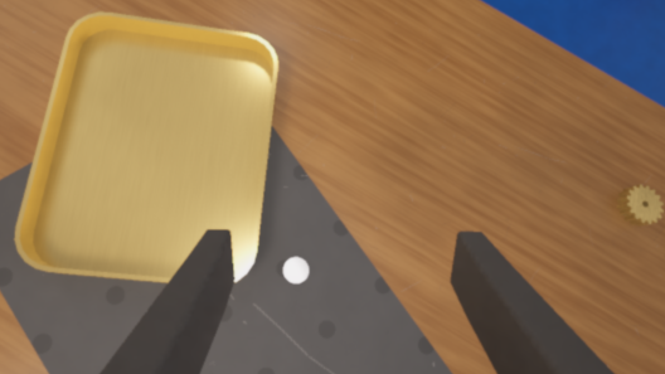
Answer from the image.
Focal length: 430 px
Prompt: Give me the fingertip distance to the coin near <296, 270>.
A: 376 mm B: 203 mm C: 697 mm
Response: B

Prompt: Does the tray near <149, 149> lie on the left-hand or right-hand side of the gripper?
A: left B: right
Response: A

Prompt: Alignment to the point at <510, 30>, two components please: lateral and vertical.
A: 185 mm left, then 57 mm up B: 185 mm right, then 57 mm up C: 185 mm right, then 57 mm down D: 185 mm left, then 57 mm down
Response: B

Prompt: What is the remaining forward travel for the fingers to reach the tray near <149, 149>?
A: 100 mm B: 206 mm C: 143 mm D: 69 mm
Response: B

Prompt: left shift needed to align gripper with the gear near <640, 205>?
A: Yes B: No
Response: B

Prompt: How far does the hand have to reach forward to get level with the gear near <640, 205>?
A: 166 mm B: 472 mm C: 235 mm D: 333 mm
Response: C

Prompt: Ignoring left-right and up-down, how far ahead of the fingers along the approach axis is the point at <510, 30>?
A: 343 mm B: 743 mm
Response: A

